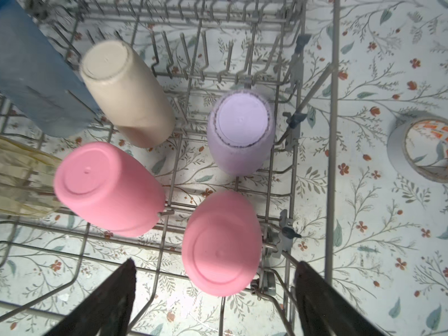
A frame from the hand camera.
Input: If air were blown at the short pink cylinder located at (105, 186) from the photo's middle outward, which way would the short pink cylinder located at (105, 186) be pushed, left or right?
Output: left
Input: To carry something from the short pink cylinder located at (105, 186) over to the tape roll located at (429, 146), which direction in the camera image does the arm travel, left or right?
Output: right
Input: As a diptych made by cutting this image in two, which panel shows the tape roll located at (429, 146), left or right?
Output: right
